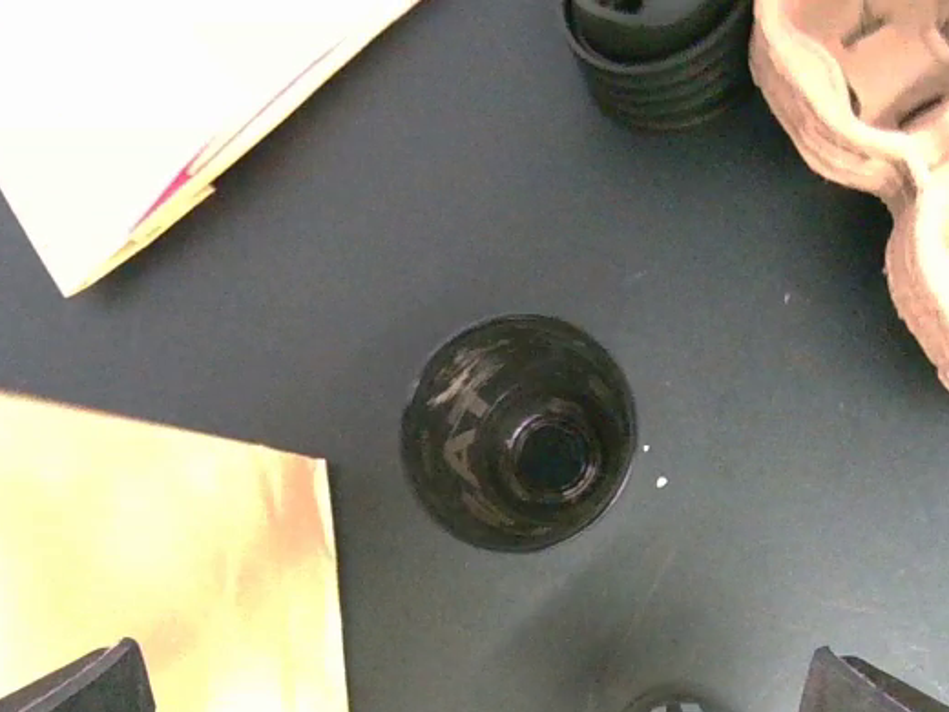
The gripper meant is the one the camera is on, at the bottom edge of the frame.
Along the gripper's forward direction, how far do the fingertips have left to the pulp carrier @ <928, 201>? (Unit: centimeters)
approximately 19.4 centimeters
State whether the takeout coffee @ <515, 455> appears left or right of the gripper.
right
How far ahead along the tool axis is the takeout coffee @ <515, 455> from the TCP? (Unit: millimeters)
approximately 244 millimeters
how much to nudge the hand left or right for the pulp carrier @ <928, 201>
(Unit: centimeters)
right 15.8 centimeters
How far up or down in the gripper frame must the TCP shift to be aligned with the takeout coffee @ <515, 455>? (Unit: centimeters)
down 8.6 centimeters
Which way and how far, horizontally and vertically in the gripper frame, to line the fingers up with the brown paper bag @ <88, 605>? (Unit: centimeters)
left 11.4 centimeters and down 6.1 centimeters
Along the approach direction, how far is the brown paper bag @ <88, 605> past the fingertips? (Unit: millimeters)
approximately 93 millimeters
